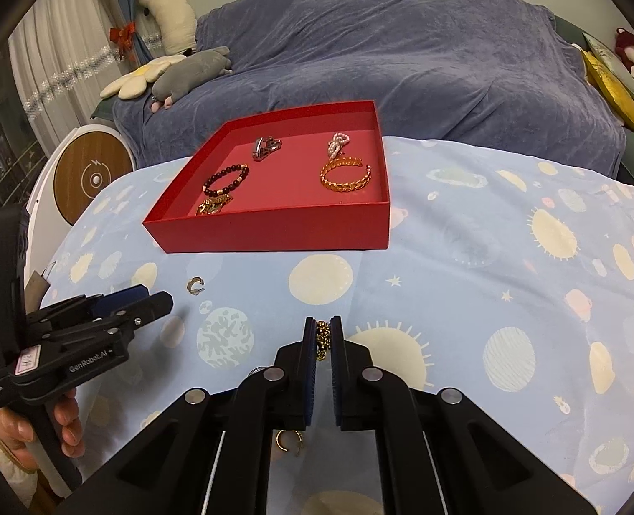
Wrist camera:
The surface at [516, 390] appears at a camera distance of 11.6 cm.
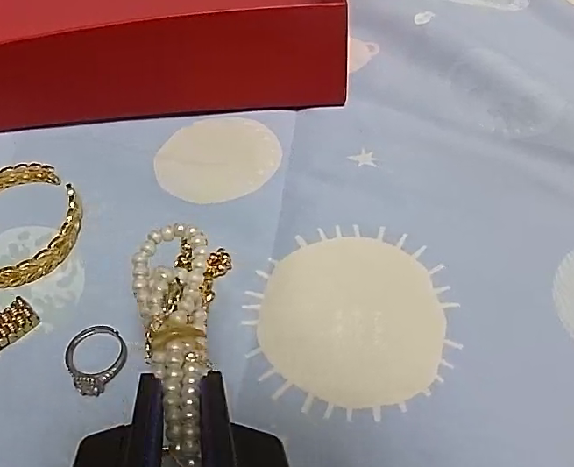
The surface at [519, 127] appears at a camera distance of 21.7 cm.
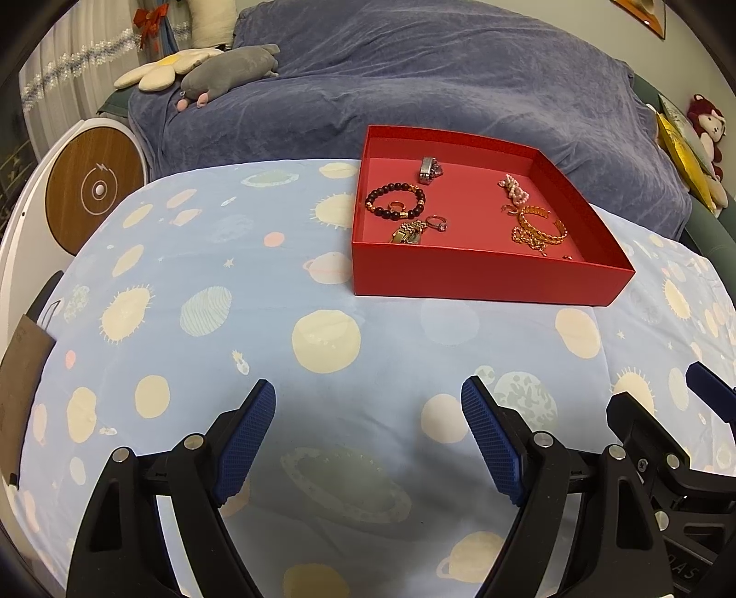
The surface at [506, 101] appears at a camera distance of 65.8 cm.
